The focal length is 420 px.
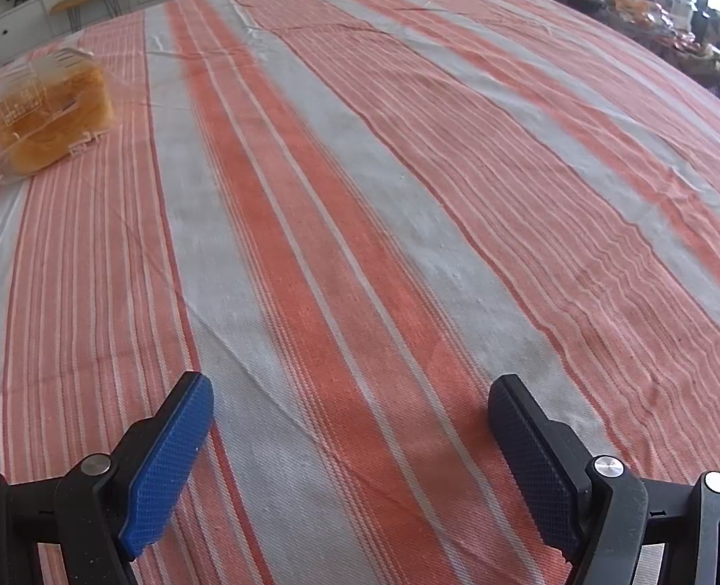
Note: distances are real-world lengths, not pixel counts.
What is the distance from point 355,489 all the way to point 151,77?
0.297 meters

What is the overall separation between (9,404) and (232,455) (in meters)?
0.091

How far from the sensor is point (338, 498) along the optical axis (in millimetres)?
102

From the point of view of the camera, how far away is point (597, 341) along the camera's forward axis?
0.129 metres

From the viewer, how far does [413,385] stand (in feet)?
0.400

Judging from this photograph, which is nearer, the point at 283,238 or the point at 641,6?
the point at 283,238

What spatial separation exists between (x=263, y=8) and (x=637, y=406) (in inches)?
17.34

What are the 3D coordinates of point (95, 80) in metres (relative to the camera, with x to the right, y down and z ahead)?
(-0.142, -0.113, 0.172)

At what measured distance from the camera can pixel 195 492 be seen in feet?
0.332

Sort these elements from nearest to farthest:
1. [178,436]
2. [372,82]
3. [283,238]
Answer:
[178,436] → [283,238] → [372,82]

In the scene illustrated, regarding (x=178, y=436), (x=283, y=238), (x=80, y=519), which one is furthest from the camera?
(x=283, y=238)

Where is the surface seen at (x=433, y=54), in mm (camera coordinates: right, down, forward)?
(54, -170, 264)

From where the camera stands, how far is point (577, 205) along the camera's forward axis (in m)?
0.171

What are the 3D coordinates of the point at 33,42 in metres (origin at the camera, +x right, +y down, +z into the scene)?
(-1.992, -1.495, 1.619)

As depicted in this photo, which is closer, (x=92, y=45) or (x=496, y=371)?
(x=496, y=371)

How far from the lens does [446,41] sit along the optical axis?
0.285m

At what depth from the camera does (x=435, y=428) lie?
0.374 ft

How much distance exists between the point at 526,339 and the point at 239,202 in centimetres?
12.4

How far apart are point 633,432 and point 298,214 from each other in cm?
14.8

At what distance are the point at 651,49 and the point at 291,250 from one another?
64.4cm

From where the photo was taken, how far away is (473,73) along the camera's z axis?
246 millimetres

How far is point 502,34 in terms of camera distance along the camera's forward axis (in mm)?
306

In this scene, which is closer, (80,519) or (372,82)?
(80,519)
